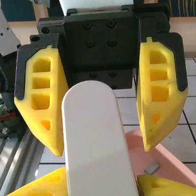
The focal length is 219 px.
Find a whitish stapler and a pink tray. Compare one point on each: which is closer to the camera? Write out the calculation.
Whitish stapler: at (100, 156), depth ≈ 7.4 cm
Pink tray: at (188, 170), depth ≈ 33.1 cm
Depths: 7.4 < 33.1
Closer: whitish stapler
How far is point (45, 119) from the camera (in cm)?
12.2
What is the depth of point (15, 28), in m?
0.732
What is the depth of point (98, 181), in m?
0.071
